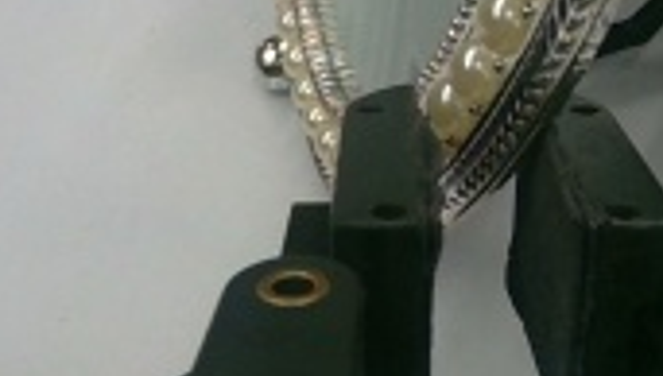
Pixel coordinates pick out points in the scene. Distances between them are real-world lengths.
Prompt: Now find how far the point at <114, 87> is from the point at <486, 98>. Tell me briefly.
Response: Around 13.2cm, point to point.

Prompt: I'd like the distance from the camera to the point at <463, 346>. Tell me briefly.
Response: About 14.3cm from the camera.

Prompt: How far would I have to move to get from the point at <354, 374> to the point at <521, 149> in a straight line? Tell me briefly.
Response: Somewhere around 3.6cm.

